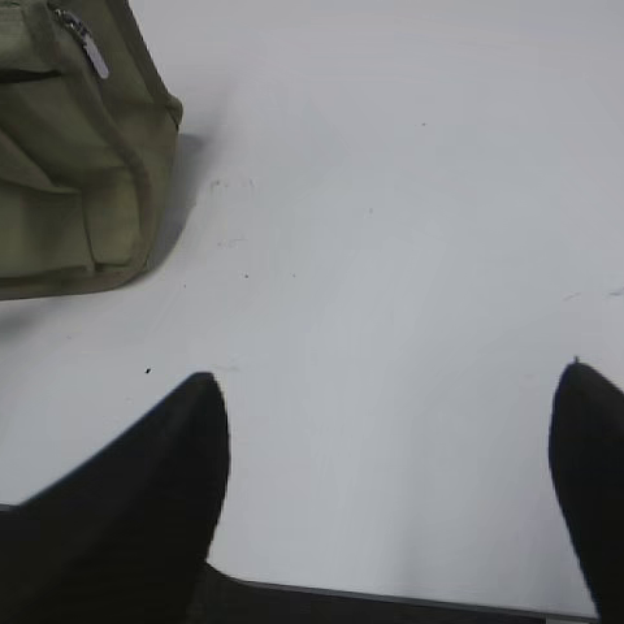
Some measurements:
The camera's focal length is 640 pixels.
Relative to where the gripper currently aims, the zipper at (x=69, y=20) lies 16 cm left and 6 cm up.
